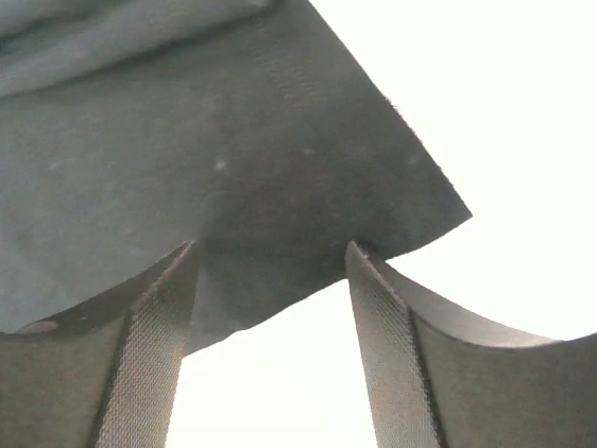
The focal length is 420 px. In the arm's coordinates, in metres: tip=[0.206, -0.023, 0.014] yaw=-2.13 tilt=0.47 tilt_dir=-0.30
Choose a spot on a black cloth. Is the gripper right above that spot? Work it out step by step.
Black cloth: at (137, 103)
Spot straight below the gripper: (274, 242)
Error right in the picture ≈ -0.046 m
Error up in the picture ≈ 0.050 m
Picture right, in the arm's axes = (cos(yaw), sin(yaw)) = (cos(-2.13), sin(-2.13)) = (-0.531, -0.848)
Picture up, in the arm's axes = (-sin(yaw), cos(yaw)) = (0.848, -0.531)
Move = error right * picture right + error up * picture up = -0.046 * (-0.531, -0.848) + 0.050 * (0.848, -0.531) = (0.067, 0.012) m
Goal = tip + move = (0.206, -0.023) + (0.067, 0.012) = (0.273, -0.011) m
Distance to move = sqrt(0.067^2 + 0.012^2) = 0.068 m
Lined up (within 0.02 m)? 0.068 >= 0.02, so no
